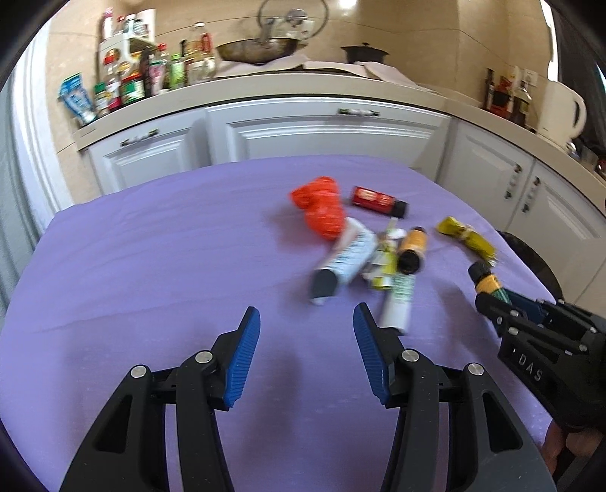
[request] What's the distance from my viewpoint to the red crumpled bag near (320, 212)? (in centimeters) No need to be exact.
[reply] The red crumpled bag near (320, 212) has a depth from the camera of 21 centimeters.
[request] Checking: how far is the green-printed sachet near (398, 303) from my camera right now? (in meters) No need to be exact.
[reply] The camera sees the green-printed sachet near (398, 303) at a depth of 0.16 meters.
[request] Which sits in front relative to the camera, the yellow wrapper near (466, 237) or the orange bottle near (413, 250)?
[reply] Between the yellow wrapper near (466, 237) and the orange bottle near (413, 250), the one closer to the camera is the orange bottle.
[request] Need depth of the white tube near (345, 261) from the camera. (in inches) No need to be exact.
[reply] In this image, the depth of the white tube near (345, 261) is roughly 7 inches.
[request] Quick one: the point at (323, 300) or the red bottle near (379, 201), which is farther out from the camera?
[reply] When the red bottle near (379, 201) and the point at (323, 300) are compared by camera distance, the farther is the red bottle near (379, 201).
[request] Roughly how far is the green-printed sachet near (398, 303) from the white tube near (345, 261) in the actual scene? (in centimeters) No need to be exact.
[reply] The actual distance between the green-printed sachet near (398, 303) and the white tube near (345, 261) is close to 5 centimeters.
